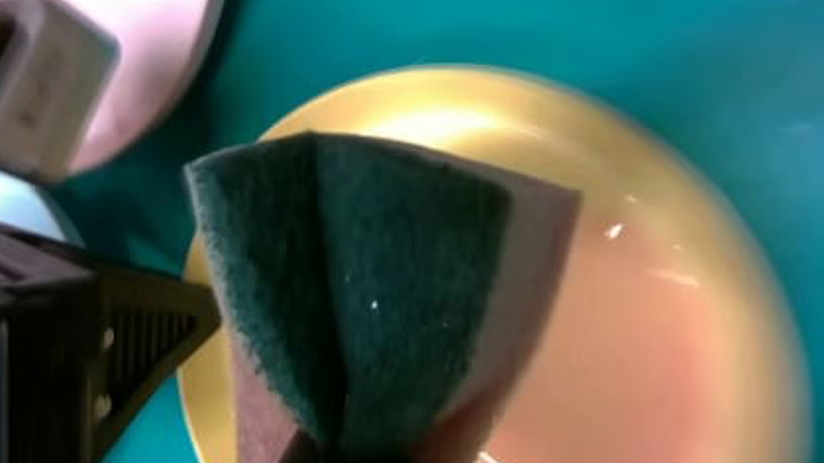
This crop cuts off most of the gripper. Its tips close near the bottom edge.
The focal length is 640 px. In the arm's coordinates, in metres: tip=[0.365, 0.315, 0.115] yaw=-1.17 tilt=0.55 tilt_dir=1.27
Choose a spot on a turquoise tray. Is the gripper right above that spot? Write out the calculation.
Turquoise tray: pixel (752, 10)
Going straight down, the gripper lands at: (501, 311)
Gap right in the picture ≈ 0.064 m
Gap up in the picture ≈ 0.086 m
Picture right, in the arm's axes = (cos(yaw), sin(yaw)) = (cos(-1.17), sin(-1.17)) = (0.390, -0.921)
Picture up, in the arm's axes = (-sin(yaw), cos(yaw)) = (0.921, 0.390)
Move = gap right · picture right + gap up · picture up = 0.064 · (0.390, -0.921) + 0.086 · (0.921, 0.390) = (0.104, -0.025) m
New position = tip + move = (0.365, 0.315) + (0.104, -0.025) = (0.469, 0.290) m
Length of the move = √(0.104² + (-0.025)²) = 0.107 m
Lined up (within 0.02 m)? 0.107 ≥ 0.02, so no
